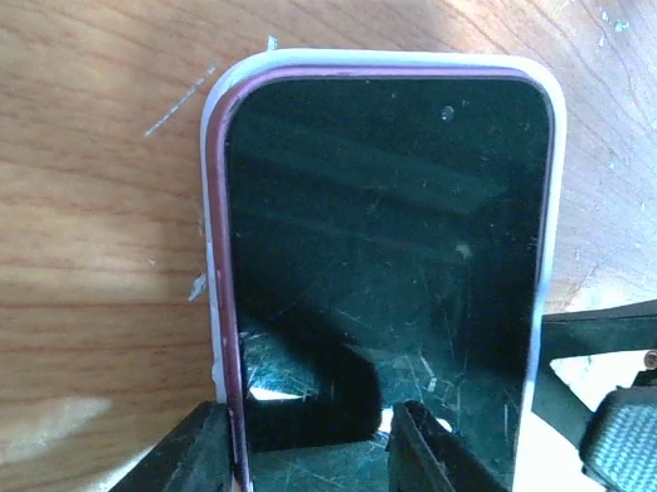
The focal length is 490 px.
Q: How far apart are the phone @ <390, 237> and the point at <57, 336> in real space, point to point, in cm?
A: 6.0
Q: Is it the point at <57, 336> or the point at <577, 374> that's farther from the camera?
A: point at <577, 374>
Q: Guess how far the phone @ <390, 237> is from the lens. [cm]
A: 9.4
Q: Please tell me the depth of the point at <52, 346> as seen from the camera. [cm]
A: 7.7
